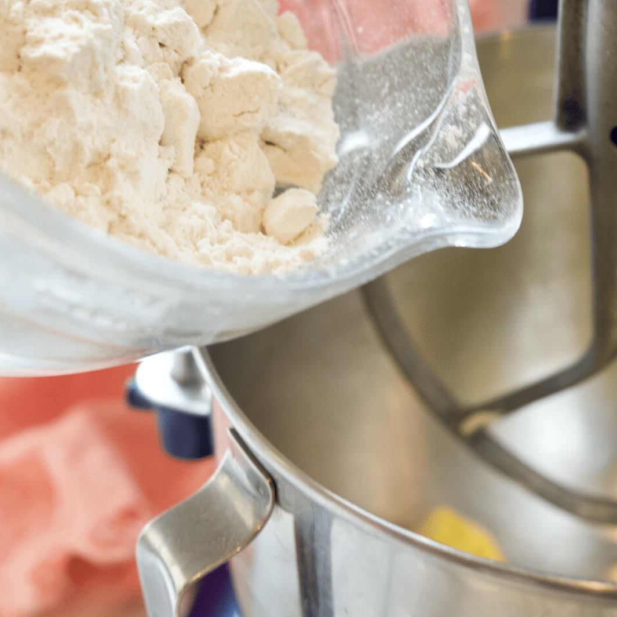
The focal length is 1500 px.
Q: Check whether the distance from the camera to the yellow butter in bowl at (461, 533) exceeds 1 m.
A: no
